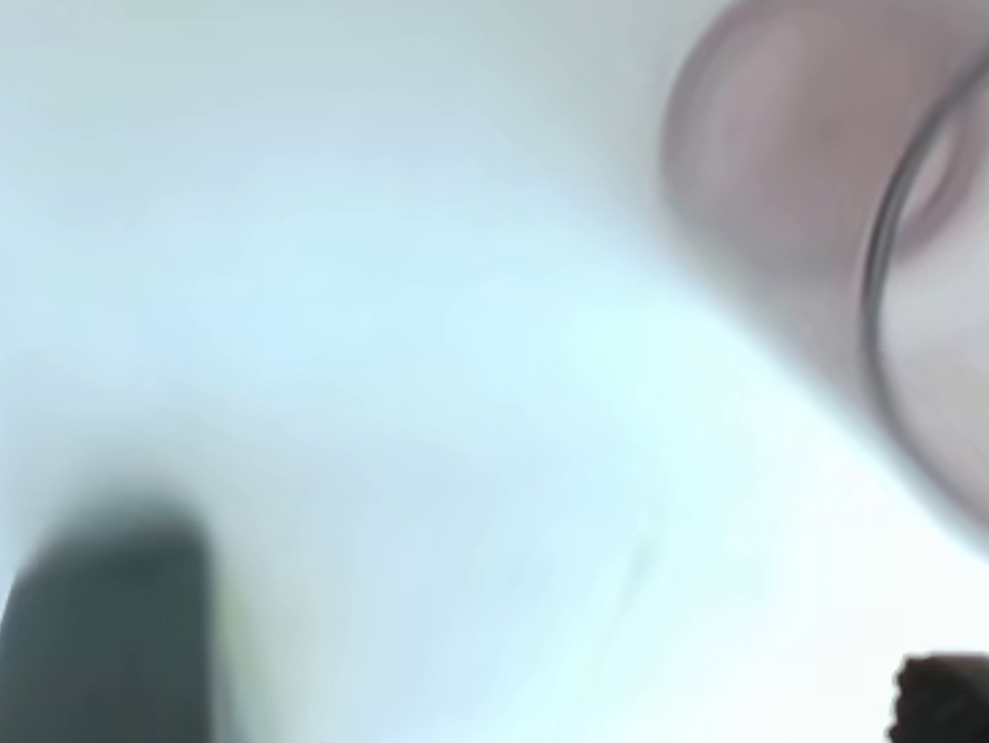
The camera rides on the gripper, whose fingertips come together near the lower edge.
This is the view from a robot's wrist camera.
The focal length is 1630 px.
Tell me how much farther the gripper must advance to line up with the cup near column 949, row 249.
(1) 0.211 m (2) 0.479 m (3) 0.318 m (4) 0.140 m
4
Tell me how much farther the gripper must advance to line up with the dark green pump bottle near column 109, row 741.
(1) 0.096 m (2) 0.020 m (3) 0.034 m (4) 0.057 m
4
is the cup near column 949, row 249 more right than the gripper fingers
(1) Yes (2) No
1
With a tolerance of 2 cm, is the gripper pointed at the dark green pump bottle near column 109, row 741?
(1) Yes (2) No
2
